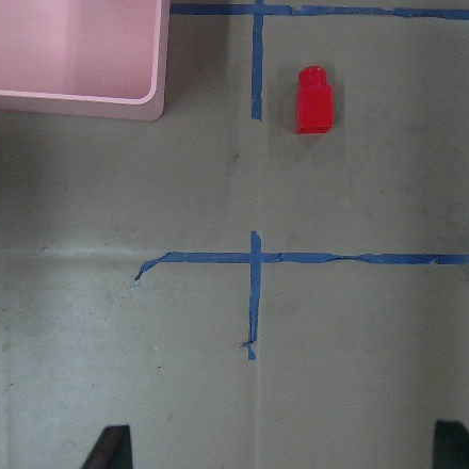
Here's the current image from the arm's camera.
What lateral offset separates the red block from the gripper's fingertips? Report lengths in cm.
right: 5.4cm

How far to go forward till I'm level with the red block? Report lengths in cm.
31.4cm

